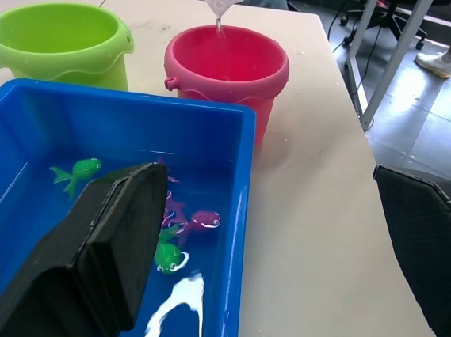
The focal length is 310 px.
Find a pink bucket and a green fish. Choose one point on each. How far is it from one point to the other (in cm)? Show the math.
Pink bucket: pixel (240, 67), depth ~ 33.6 cm
Green fish: pixel (85, 168), depth ~ 26.4 cm
Difference in the image plane ~ 17.2 cm
Depth difference = 33.6 - 26.4 = 7.2 cm
Total distance = sqrt(difference in the image plane**2 + depth difference**2) = sqrt(17.2**2 + 7.2**2) = 18.6 cm
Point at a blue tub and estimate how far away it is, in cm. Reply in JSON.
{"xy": [55, 124], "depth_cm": 26.0}
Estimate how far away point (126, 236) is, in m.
0.064
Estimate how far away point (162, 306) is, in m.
0.201
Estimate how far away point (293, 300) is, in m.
0.239
